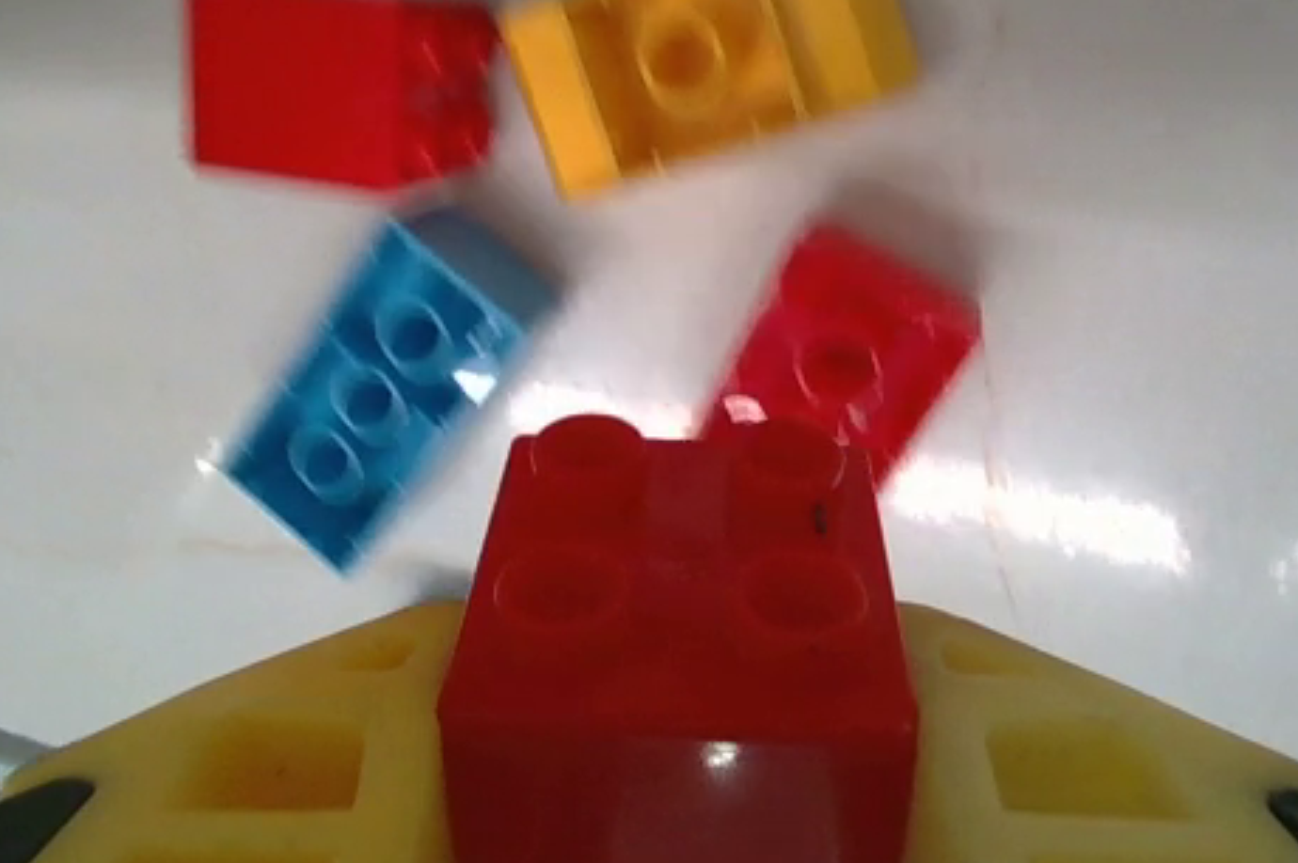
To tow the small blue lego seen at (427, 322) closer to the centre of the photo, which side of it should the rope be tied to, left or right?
right
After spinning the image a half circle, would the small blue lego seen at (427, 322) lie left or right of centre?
right
